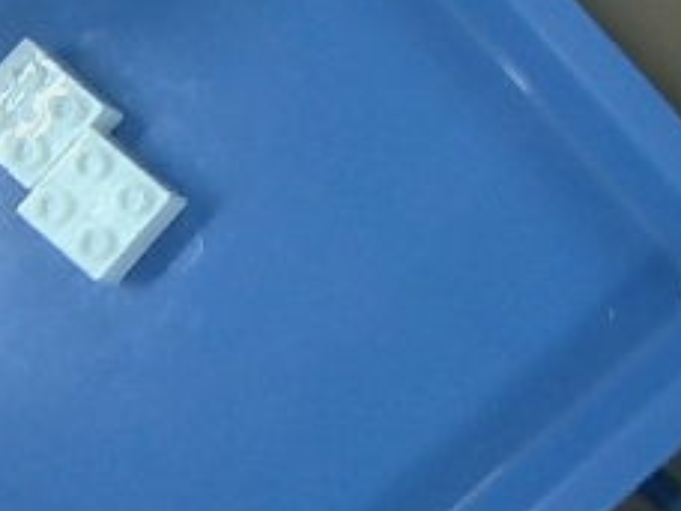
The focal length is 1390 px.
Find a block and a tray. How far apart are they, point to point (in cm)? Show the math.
Block: pixel (100, 210), depth ≈ 39.5 cm
Tray: pixel (458, 279), depth ≈ 40.8 cm
Offset in the image plane ≈ 10.4 cm
Depth offset = 40.8 − 39.5 = 1.3 cm
Straight-line distance = √(offset in the image plane² + depth offset²) = √(10.4² + 1.3²) = 10.5 cm
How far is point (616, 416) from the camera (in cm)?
38.3
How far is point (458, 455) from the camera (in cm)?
40.2
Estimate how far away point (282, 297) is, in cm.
40.9
